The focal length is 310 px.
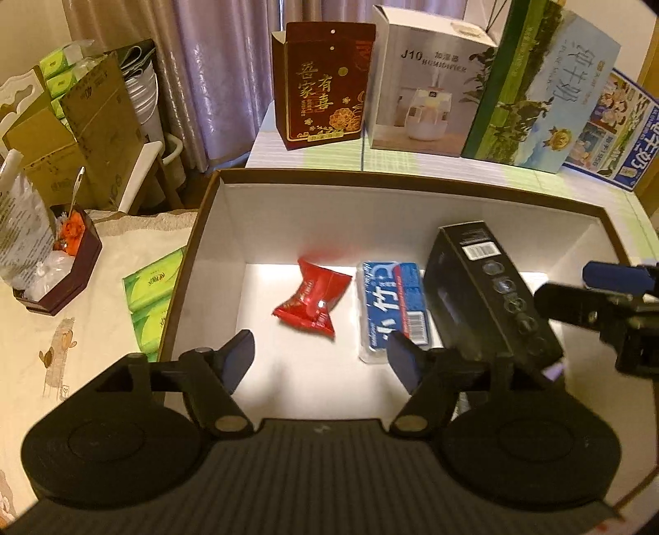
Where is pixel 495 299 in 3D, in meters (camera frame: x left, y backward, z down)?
(-0.114, -0.178, 0.025)

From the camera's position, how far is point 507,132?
1.149 feet

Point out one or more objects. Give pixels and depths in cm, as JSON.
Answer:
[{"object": "red packet", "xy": [313, 301], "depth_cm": 24.3}]

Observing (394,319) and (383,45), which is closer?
(394,319)

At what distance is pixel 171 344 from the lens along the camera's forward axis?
0.138 m

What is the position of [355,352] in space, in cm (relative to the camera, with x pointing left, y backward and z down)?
(-2.8, -24.8, 7.6)

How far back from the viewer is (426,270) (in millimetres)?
255

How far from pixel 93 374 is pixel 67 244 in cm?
34.7

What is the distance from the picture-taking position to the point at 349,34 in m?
0.273

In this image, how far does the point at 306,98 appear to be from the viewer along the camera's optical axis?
33.2 cm

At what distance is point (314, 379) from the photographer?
23.6 centimetres

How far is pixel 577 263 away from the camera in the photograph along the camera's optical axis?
236 millimetres

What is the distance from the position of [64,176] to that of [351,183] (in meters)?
0.853

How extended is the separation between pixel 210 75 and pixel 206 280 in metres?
1.308

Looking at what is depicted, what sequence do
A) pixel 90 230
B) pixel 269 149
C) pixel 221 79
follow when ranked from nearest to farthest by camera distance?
pixel 269 149
pixel 90 230
pixel 221 79

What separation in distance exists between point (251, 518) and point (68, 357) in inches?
28.47

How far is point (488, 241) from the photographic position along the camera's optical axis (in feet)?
0.690

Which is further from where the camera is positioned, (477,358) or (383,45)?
(383,45)
